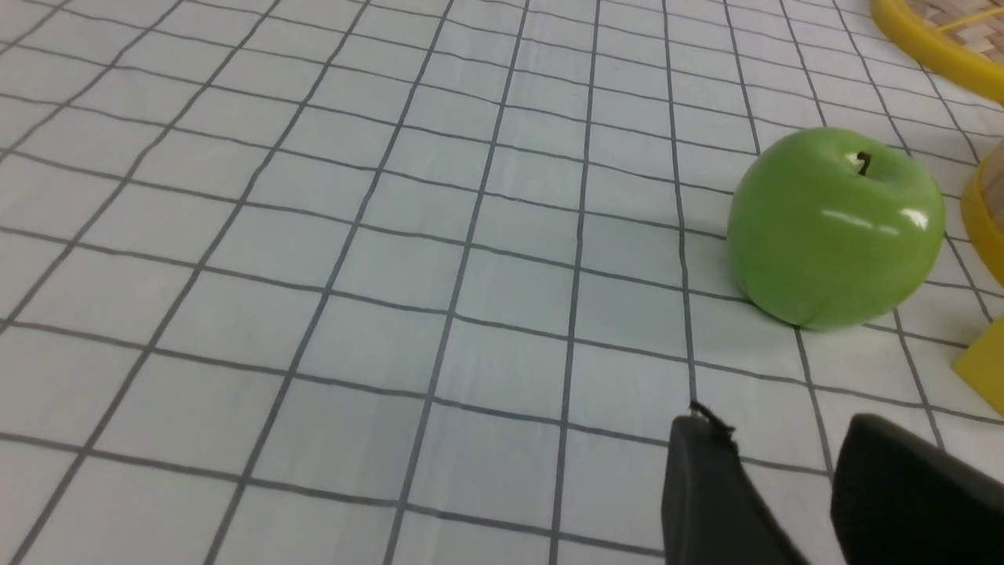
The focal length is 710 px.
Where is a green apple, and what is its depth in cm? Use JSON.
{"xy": [838, 206], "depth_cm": 25.7}
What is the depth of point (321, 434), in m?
0.223
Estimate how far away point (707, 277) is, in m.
0.310
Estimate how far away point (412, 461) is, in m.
0.223
